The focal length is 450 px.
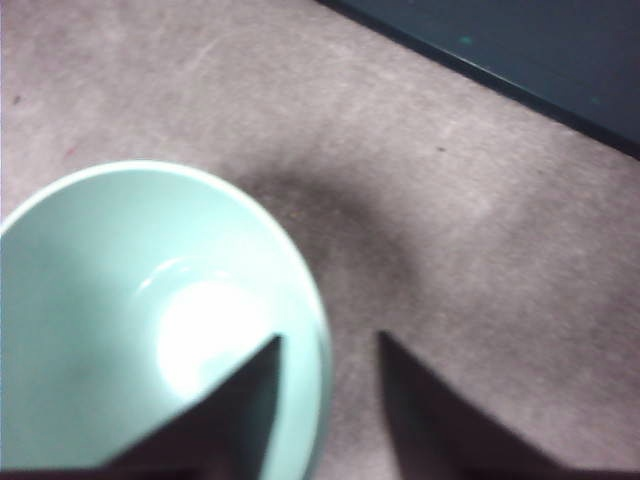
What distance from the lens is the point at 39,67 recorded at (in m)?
0.21

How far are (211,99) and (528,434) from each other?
0.567 ft

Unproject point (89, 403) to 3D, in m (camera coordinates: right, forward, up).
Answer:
(-0.086, 0.164, -0.060)

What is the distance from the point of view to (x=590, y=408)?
14.4 cm

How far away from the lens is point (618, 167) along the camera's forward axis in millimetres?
152

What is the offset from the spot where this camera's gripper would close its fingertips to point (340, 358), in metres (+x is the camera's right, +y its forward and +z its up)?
(0.004, 0.041, -0.014)

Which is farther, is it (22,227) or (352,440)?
(352,440)

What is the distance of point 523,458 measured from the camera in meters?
0.07

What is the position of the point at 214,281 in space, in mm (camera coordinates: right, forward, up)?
(-44, 173, -16)

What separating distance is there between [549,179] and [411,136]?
5.0 cm

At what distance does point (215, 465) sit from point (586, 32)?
0.17 m

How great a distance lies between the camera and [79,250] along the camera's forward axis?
153mm

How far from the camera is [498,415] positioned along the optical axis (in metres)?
0.15

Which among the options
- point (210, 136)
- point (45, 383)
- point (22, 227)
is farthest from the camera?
point (210, 136)

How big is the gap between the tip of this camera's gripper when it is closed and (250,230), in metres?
0.04

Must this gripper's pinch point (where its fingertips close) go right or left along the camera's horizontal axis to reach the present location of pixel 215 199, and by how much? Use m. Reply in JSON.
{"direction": "left", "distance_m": 0.035}

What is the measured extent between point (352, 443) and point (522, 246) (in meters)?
0.09

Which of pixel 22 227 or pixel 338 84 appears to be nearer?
pixel 22 227

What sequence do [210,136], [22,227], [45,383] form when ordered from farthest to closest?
[210,136]
[45,383]
[22,227]

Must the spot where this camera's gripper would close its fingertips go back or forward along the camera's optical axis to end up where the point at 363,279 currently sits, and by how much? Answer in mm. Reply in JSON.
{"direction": "forward", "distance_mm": 43}

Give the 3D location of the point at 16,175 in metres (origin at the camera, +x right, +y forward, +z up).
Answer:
(-0.143, 0.208, 0.029)

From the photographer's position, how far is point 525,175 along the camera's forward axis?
15.8 centimetres

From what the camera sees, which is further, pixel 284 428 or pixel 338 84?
pixel 338 84

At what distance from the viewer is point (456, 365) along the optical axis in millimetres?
155

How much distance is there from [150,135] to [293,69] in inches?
2.67

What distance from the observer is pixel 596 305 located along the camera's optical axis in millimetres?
148

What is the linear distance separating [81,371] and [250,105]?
0.12 meters
